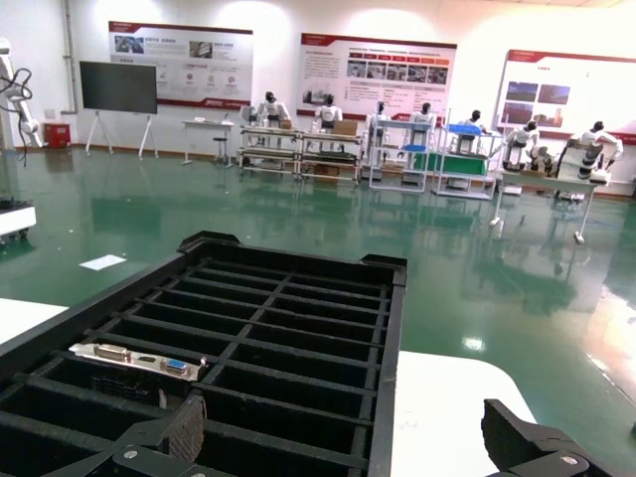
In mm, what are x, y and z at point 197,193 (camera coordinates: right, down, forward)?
(-1542, -600, 4887)

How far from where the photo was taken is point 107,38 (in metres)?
6.551

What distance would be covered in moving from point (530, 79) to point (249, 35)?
178.83 inches

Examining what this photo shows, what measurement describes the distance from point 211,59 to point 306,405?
724.4 cm

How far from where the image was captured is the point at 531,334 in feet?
7.643

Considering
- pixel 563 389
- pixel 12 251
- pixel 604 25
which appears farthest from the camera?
pixel 604 25

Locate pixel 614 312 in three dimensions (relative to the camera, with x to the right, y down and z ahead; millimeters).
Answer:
(2081, 505, 2721)

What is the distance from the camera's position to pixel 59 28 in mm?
6270

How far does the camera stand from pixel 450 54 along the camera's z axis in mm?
6140

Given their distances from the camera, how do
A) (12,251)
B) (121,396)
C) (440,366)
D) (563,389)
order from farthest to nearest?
(12,251), (563,389), (440,366), (121,396)

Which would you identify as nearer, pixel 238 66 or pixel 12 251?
pixel 12 251

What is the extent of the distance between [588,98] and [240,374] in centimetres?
743.2

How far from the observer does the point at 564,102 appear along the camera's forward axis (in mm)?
6049

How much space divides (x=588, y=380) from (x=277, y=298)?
6.954ft

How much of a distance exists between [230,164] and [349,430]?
22.943ft

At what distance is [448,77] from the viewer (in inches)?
245.82

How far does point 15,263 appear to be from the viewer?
8.359 ft

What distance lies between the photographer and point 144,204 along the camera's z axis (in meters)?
4.227

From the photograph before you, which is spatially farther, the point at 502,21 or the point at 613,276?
the point at 502,21

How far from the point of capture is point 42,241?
294.9 cm

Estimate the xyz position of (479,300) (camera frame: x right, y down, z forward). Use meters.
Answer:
(1.118, 0.418, 2.725)

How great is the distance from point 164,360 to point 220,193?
4879 millimetres

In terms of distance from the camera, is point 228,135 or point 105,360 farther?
point 228,135
